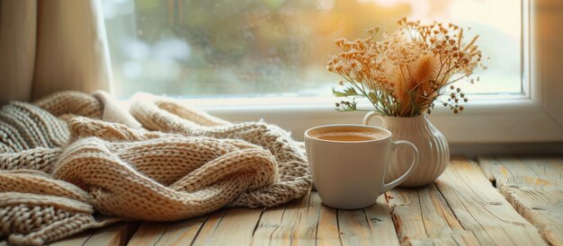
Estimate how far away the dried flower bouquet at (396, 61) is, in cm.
84.9
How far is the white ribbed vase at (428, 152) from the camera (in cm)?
87.9
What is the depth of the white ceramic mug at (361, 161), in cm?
78.2
